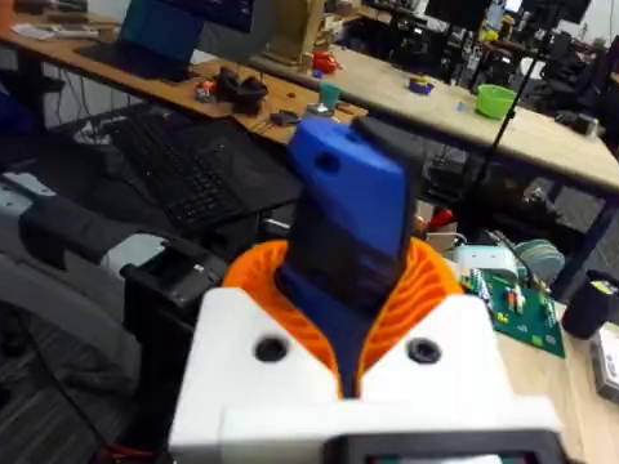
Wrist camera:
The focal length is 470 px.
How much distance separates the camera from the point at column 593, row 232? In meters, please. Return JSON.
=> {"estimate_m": 2.08}
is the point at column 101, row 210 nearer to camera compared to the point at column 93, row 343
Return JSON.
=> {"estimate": false}
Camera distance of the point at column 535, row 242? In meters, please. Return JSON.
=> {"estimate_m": 1.11}
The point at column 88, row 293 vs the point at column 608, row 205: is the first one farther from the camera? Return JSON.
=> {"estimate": false}
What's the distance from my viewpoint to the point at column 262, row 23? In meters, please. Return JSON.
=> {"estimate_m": 2.27}
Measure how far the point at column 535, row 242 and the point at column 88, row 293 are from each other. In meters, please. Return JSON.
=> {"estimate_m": 1.02}
